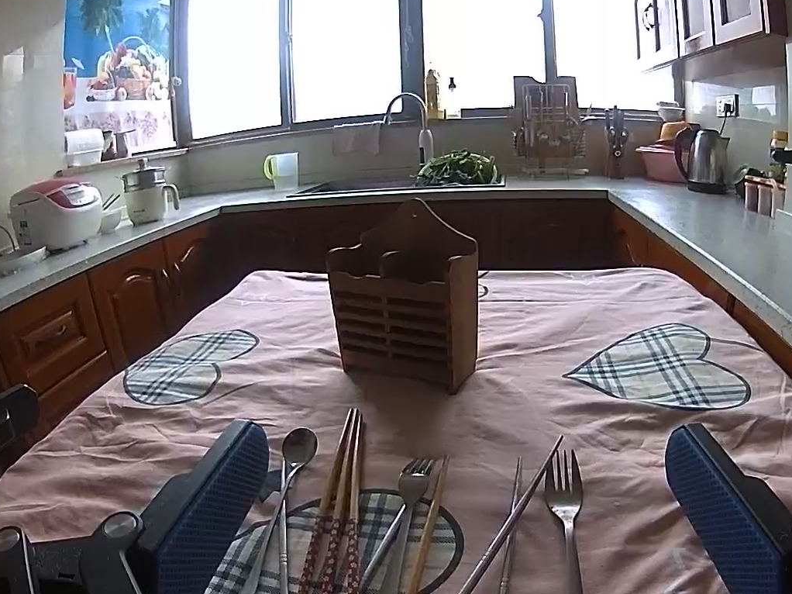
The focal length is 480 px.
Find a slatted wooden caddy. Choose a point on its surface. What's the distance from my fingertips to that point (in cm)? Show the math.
Where the fingertips would meet: at (468, 417), depth ≈ 12.9 cm
Slatted wooden caddy: at (404, 316), depth ≈ 47.6 cm
Ahead = object depth − fingertip depth = 47.6 − 12.9 = 34.7 cm
Right of the fingertips ≈ -6.1 cm
Down from the fingertips ≈ -0.5 cm
Straight-line distance = √(ahead² + right² + down²) = √(34.7² + (-6.1)² + (-0.5)²) = 35.2 cm
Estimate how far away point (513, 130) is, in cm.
183.7
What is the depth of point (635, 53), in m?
1.859
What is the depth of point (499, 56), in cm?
210.3
